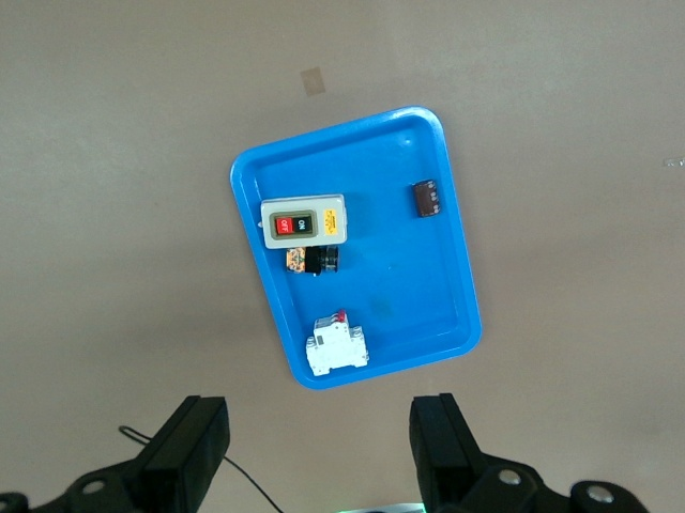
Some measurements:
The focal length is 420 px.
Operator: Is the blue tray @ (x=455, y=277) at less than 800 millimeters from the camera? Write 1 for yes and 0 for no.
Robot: 1
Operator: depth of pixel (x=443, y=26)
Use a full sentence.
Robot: Seen from the camera, pixel (x=443, y=26) lies at a depth of 492 millimeters.
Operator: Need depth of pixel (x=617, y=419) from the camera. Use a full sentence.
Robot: Pixel (x=617, y=419) lies at roughly 632 millimeters from the camera.
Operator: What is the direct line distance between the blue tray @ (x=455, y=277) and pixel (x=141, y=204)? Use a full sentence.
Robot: The blue tray @ (x=455, y=277) and pixel (x=141, y=204) sit about 422 millimeters from each other.
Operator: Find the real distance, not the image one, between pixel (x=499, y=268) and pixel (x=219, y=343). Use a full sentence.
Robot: The distance of pixel (x=499, y=268) from pixel (x=219, y=343) is about 404 millimeters.
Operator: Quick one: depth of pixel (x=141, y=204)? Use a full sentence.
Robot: Pixel (x=141, y=204) sits 537 millimeters from the camera.
